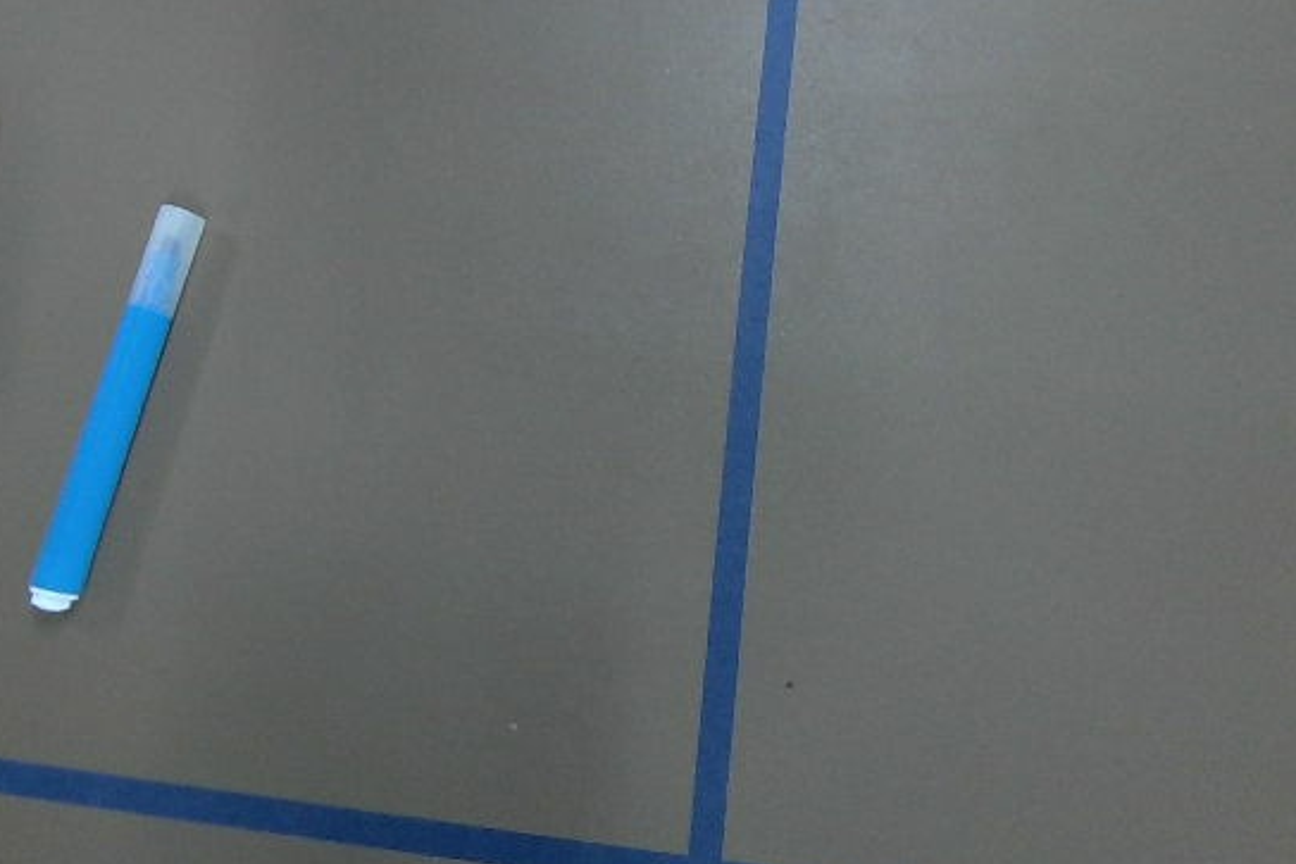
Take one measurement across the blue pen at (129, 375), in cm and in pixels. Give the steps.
Actual size ≈ 13.4 cm
Endpoints: (48, 611), (187, 211)
Size in the image = sqrt((187 - 48)^2 + (611 - 211)^2) = 423 px
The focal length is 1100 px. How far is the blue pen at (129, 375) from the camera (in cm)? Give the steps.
Distance from the camera = focal length * actual size / size in the image = 1100 * 13.4 / 423 = 34.8 cm
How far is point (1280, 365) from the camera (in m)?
0.352
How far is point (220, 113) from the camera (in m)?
0.387
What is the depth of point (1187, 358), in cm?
35.3
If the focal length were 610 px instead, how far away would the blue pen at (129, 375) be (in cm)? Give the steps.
Distance from the camera = focal length * actual size / size in the image = 610 * 13.4 / 423 = 19.3 cm
